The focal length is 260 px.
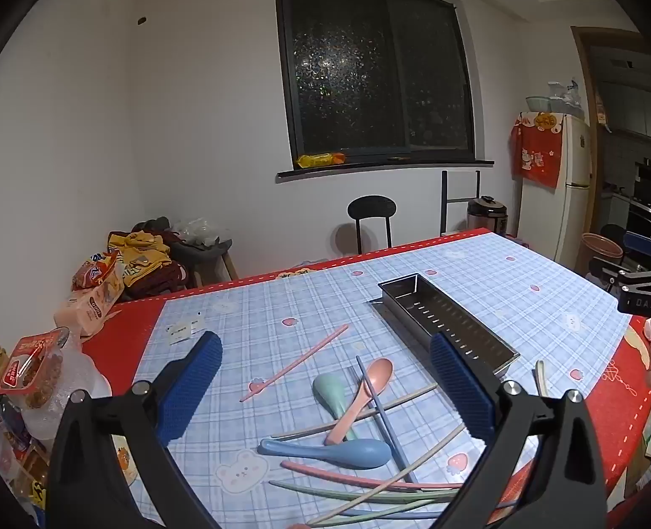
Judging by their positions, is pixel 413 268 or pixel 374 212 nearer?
pixel 413 268

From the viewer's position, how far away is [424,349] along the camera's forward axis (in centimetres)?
37.7

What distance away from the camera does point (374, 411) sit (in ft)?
0.923

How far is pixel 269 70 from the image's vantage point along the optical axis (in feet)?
3.392

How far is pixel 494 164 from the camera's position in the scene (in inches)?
62.79

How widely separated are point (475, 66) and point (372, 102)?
0.966m

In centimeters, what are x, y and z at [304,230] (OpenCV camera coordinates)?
(-11.7, -18.7, 141.2)

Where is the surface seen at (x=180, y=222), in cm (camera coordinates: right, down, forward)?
(-67.4, -19.5, 106.8)

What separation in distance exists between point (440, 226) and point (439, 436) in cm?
163.5

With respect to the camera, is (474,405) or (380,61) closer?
(474,405)

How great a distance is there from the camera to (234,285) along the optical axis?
634 mm

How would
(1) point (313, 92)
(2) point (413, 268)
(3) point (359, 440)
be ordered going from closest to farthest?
1. (3) point (359, 440)
2. (2) point (413, 268)
3. (1) point (313, 92)

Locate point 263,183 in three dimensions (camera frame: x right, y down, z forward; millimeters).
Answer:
(-315, -414, 1262)

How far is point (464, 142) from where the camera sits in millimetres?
1618

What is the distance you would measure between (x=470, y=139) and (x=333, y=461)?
2.118 meters

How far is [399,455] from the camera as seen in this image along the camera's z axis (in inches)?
8.68

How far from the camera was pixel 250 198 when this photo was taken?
1.271 meters

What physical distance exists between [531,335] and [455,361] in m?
0.422

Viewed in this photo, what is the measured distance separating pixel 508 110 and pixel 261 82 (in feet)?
6.009

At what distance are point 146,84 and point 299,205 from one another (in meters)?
1.126

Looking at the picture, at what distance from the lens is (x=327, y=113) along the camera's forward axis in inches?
51.07

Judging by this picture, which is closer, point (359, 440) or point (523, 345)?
point (359, 440)

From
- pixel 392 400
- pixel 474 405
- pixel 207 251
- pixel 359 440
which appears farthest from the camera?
pixel 207 251
